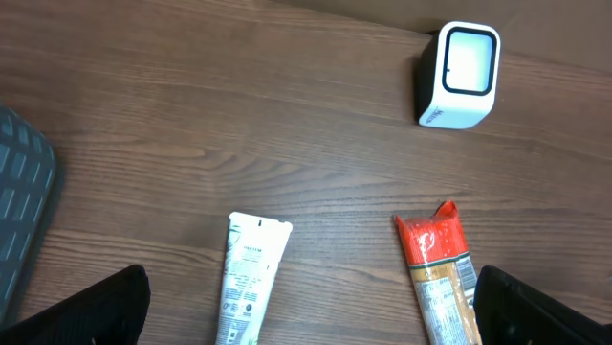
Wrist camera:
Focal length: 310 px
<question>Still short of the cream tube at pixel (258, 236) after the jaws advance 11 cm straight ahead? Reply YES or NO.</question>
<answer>YES.</answer>
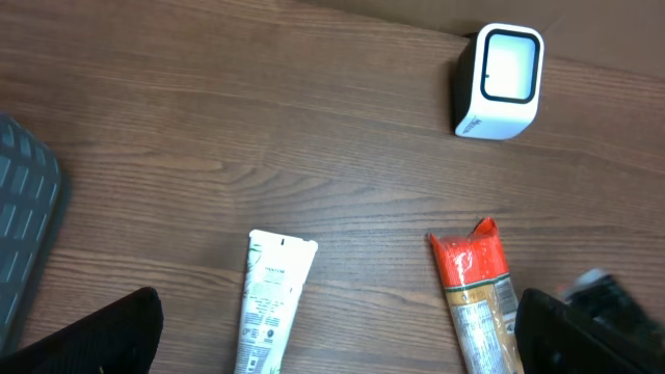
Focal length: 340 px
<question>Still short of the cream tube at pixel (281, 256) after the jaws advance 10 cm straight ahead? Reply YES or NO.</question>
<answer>YES.</answer>
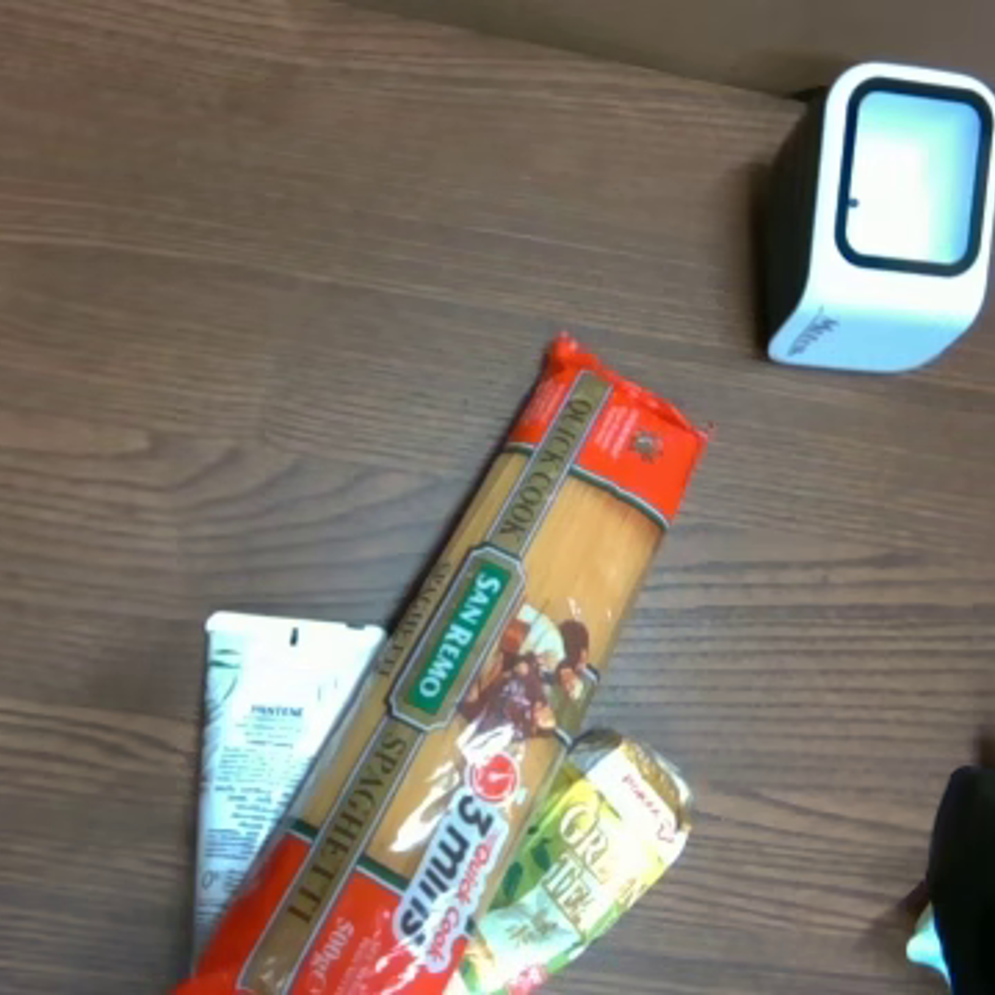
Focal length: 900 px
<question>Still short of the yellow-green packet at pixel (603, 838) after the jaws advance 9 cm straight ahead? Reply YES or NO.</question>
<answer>YES.</answer>
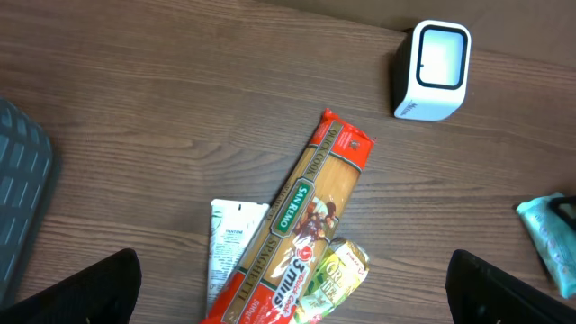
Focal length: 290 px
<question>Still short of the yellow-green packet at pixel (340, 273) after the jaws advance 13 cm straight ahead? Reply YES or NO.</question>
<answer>YES.</answer>
